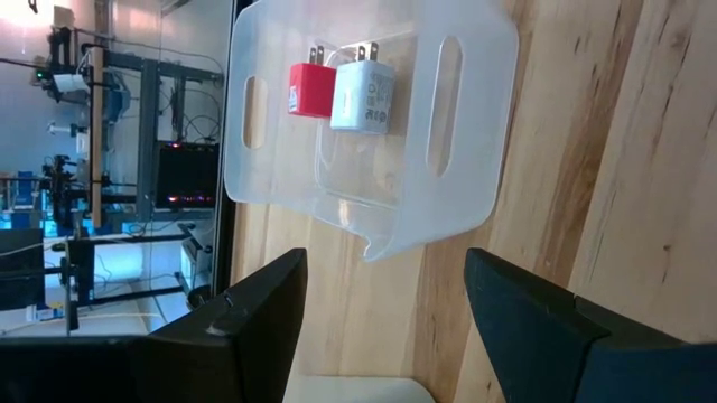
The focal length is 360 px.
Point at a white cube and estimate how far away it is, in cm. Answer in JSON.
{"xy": [361, 95], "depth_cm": 23.3}
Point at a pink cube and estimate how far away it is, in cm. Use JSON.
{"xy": [310, 90], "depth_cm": 28.3}
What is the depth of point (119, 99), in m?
2.79
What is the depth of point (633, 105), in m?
0.15
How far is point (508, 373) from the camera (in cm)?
8.3
